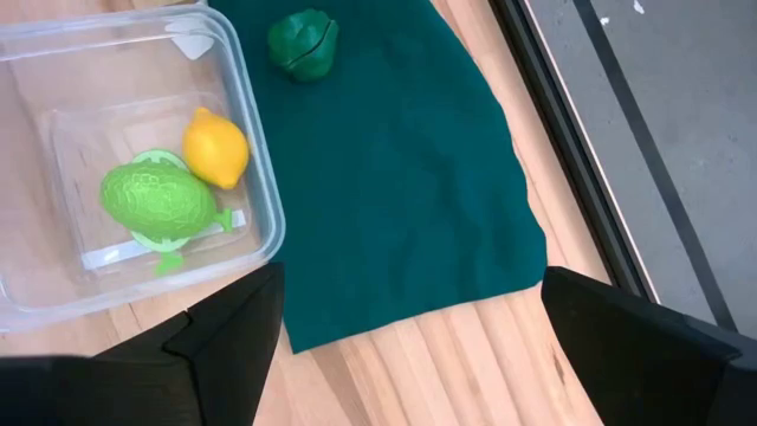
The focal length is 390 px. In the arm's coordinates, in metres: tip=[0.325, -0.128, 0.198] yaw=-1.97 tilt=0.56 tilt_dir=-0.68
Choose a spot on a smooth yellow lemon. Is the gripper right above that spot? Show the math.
Smooth yellow lemon: at (217, 147)
Spot straight below the gripper: (345, 282)
Error right in the picture ≈ -0.093 m
Error up in the picture ≈ 0.089 m
Picture right, in the arm's axes = (cos(yaw), sin(yaw)) = (cos(-1.97), sin(-1.97)) = (-0.389, -0.921)
Picture up, in the arm's axes = (-sin(yaw), cos(yaw)) = (0.921, -0.389)
Move = error right × picture right + error up × picture up = -0.093 × (-0.389, -0.921) + 0.089 × (0.921, -0.389) = (0.118, 0.051) m
New position = tip + move = (0.325, -0.128) + (0.118, 0.051) = (0.443, -0.077) m
Distance to move = √(0.118² + 0.051²) = 0.129 m
Lined up (within 0.02 m)? 0.129 ≥ 0.02, so no
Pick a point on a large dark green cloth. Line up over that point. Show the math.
Large dark green cloth: at (414, 238)
Spot straight below the gripper: (345, 282)
Error right in the picture ≈ 0.056 m
Error up in the picture ≈ 0.035 m
Picture right, in the arm's axes = (cos(yaw), sin(yaw)) = (cos(-1.97), sin(-1.97)) = (-0.389, -0.921)
Picture up, in the arm's axes = (-sin(yaw), cos(yaw)) = (0.921, -0.389)
Move = error right × picture right + error up × picture up = 0.056 × (-0.389, -0.921) + 0.035 × (0.921, -0.389) = (0.010, -0.065) m
New position = tip + move = (0.325, -0.128) + (0.010, -0.065) = (0.335, -0.193) m
Distance to move = √(0.010² + (-0.065)²) = 0.066 m
Lined up before the move (within 0.02 m)? 0.066 ≥ 0.02, so no
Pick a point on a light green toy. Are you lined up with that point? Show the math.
Light green toy: at (156, 199)
Spot straight below the gripper: (345, 282)
Error right in the picture ≈ -0.124 m
Error up in the picture ≈ 0.051 m
Picture right, in the arm's axes = (cos(yaw), sin(yaw)) = (cos(-1.97), sin(-1.97)) = (-0.389, -0.921)
Picture up, in the arm's axes = (-sin(yaw), cos(yaw)) = (0.921, -0.389)
Move = error right × picture right + error up × picture up = -0.124 × (-0.389, -0.921) + 0.051 × (0.921, -0.389) = (0.095, 0.094) m
New position = tip + move = (0.325, -0.128) + (0.095, 0.094) = (0.420, -0.034) m
Distance to move = √(0.095² + 0.094²) = 0.134 m
Lined up (within 0.02 m)? 0.134 ≥ 0.02, so no
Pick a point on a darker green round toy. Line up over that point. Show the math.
Darker green round toy: at (303, 34)
Spot straight below the gripper: (345, 282)
Error right in the picture ≈ -0.039 m
Error up in the picture ≈ 0.177 m
Picture right, in the arm's axes = (cos(yaw), sin(yaw)) = (cos(-1.97), sin(-1.97)) = (-0.389, -0.921)
Picture up, in the arm's axes = (-sin(yaw), cos(yaw)) = (0.921, -0.389)
Move = error right × picture right + error up × picture up = -0.039 × (-0.389, -0.921) + 0.177 × (0.921, -0.389) = (0.178, -0.033) m
New position = tip + move = (0.325, -0.128) + (0.178, -0.033) = (0.503, -0.161) m
Distance to move = √(0.178² + (-0.033)²) = 0.181 m
Lined up before the move (within 0.02 m)? 0.181 ≥ 0.02, so no
